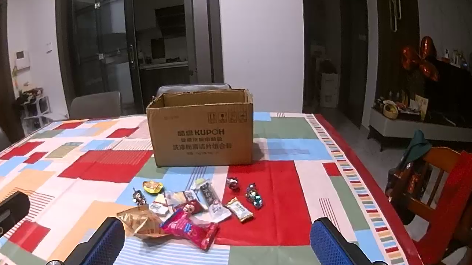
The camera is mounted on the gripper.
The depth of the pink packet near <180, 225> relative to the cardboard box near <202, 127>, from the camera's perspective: closer.
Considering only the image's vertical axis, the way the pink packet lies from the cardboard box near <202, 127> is down.
